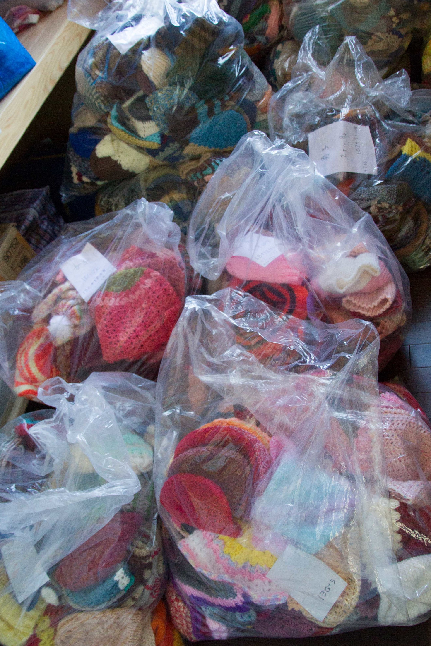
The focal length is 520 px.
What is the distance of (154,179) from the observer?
1.28m

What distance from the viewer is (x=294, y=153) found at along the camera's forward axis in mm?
1011

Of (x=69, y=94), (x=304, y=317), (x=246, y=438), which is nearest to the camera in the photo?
(x=246, y=438)

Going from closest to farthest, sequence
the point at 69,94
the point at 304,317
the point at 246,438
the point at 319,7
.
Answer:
the point at 246,438, the point at 304,317, the point at 319,7, the point at 69,94

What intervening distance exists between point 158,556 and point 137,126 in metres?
0.88

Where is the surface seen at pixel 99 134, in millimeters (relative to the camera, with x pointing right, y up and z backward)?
(-284, 462, -1239)

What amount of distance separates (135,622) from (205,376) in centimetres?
41

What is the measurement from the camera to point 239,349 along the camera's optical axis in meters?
0.90

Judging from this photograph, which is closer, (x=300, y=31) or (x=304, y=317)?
(x=304, y=317)

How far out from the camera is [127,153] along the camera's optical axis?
1221 millimetres

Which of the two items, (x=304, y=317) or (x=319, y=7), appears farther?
(x=319, y=7)

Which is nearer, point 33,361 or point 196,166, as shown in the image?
point 33,361

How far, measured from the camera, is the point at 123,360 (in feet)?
3.37

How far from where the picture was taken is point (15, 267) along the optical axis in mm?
1295

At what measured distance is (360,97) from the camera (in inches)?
43.9

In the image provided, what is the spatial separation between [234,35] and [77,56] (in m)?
0.62

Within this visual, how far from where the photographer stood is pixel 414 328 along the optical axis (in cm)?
115

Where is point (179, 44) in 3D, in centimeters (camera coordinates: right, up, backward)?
(-7, 58, -105)

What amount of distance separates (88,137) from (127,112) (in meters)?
0.17

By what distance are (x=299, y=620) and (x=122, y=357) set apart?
54 centimetres

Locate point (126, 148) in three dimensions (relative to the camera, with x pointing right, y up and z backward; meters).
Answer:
(-0.21, 0.42, -1.22)

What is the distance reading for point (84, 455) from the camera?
878 millimetres

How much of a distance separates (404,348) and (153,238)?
586 mm
